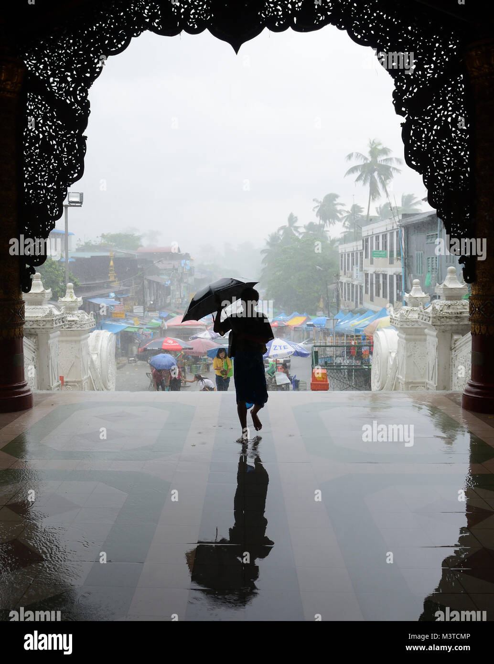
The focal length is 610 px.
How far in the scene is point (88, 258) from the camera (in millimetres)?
39656

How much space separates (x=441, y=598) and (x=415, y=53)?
17.4 ft

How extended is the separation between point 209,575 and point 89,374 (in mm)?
8127

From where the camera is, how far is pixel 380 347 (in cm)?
1020

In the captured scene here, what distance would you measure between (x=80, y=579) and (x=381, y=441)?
9.87 feet

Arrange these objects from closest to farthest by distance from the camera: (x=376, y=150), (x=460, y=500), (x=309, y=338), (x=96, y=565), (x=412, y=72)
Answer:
(x=96, y=565)
(x=460, y=500)
(x=412, y=72)
(x=309, y=338)
(x=376, y=150)

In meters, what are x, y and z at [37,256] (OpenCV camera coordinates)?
(-2.14, -0.78, 6.28)

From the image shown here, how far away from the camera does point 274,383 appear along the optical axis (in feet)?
62.6

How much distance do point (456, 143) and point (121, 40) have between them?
3.54 metres

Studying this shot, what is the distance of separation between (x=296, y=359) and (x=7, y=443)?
29893mm

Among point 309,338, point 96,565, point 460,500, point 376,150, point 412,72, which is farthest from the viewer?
point 376,150

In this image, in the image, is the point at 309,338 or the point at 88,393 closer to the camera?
the point at 88,393

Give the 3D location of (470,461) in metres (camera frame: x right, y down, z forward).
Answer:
(1.69, 0.98, 4.63)

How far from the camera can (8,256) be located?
615 cm

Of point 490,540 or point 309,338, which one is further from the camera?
point 309,338

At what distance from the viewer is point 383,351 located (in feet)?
33.0

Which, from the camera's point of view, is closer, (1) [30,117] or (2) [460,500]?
(2) [460,500]

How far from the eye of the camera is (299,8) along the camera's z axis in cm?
617

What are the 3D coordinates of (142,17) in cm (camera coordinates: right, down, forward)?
(-106, -319, 621)

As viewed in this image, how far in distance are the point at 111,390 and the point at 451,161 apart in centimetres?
739

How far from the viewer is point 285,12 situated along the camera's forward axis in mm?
6172

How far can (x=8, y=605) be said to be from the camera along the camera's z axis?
270 centimetres

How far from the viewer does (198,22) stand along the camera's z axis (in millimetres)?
6191
